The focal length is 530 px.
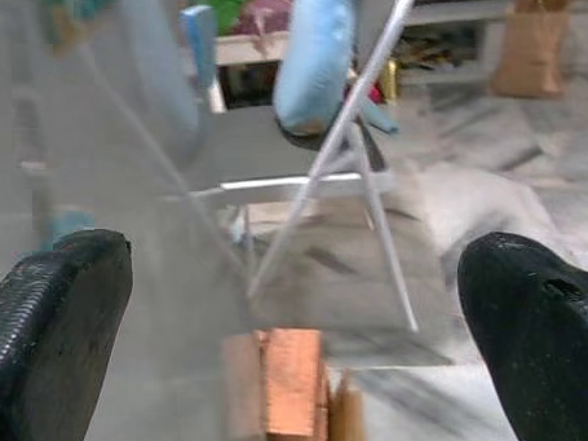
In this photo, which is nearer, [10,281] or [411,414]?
[10,281]

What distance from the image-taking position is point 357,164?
35.07 inches

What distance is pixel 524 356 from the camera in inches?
3.23

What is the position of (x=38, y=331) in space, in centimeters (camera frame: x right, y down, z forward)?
(-3.2, 1.4, 6.3)

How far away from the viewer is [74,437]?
2.93 inches

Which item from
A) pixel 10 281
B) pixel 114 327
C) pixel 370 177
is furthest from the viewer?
pixel 370 177

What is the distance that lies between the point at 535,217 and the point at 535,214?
0.016m

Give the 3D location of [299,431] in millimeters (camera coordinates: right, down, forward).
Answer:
(7, 306, 761)

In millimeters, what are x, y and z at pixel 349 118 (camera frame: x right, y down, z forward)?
(87, -160, 839)

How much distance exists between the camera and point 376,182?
934mm

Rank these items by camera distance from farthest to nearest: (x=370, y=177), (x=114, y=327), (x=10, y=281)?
(x=370, y=177) → (x=114, y=327) → (x=10, y=281)

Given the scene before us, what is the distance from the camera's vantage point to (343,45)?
2.994 ft

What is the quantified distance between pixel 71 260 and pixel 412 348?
3.558 feet

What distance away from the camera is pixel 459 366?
1046 mm

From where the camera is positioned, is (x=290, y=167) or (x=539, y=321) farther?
(x=290, y=167)

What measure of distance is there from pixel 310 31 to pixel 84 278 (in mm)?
947

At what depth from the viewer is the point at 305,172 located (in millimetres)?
928

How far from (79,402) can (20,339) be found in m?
0.020

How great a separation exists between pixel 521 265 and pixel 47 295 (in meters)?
0.071

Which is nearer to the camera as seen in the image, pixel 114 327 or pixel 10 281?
pixel 10 281

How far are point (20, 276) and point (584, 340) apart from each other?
0.076 metres

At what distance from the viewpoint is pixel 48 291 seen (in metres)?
0.068

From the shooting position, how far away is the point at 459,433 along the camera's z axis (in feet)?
3.068
